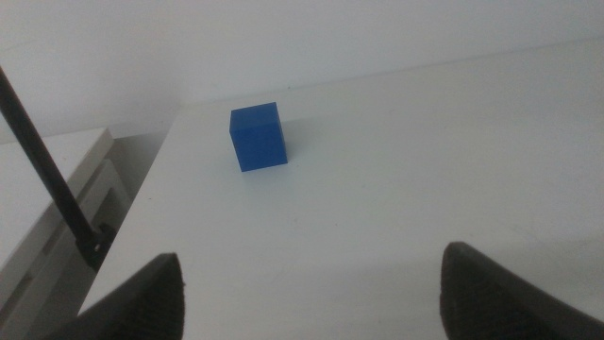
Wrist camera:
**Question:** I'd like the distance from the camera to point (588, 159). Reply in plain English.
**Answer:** Somewhere near 0.369m.

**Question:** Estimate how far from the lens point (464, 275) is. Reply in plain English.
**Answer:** About 0.101m.

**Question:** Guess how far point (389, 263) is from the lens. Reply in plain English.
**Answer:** It's 0.308m away.

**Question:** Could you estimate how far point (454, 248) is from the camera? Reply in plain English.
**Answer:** Roughly 0.111m.

